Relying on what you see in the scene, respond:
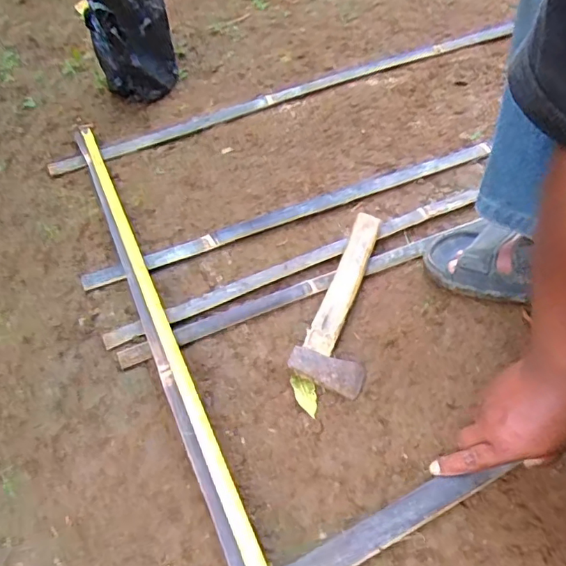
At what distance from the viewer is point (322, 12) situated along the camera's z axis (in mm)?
1287

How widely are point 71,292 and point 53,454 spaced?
24.4 centimetres

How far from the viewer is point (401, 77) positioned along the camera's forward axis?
1070mm

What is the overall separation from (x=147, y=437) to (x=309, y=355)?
207 millimetres

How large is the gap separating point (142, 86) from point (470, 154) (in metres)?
0.650

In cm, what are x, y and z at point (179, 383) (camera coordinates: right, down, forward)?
(-11.8, 11.5, 59.1)

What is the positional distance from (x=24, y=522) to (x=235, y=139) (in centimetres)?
68.9

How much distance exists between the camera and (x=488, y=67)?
1089mm

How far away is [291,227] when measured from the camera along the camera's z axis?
0.792 meters

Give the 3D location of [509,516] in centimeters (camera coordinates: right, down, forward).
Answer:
(22.4, 23.2, 50.6)

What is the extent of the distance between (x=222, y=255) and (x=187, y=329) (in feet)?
0.456

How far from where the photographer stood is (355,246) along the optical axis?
0.715 meters

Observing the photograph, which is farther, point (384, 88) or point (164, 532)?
point (384, 88)

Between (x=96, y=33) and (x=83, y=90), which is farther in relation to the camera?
(x=83, y=90)

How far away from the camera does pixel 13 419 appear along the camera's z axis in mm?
615

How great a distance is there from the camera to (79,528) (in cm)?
52.7

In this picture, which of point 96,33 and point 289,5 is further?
point 289,5

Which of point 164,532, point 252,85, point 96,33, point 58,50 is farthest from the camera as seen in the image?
point 58,50

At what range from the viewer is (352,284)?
0.683 m

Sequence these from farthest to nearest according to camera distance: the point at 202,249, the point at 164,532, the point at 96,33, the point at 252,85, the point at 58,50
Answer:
the point at 58,50, the point at 252,85, the point at 96,33, the point at 202,249, the point at 164,532

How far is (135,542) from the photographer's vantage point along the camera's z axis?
0.515 meters

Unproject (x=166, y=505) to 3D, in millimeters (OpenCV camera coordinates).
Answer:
(-120, 229, 534)

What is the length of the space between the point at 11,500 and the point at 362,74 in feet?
3.161
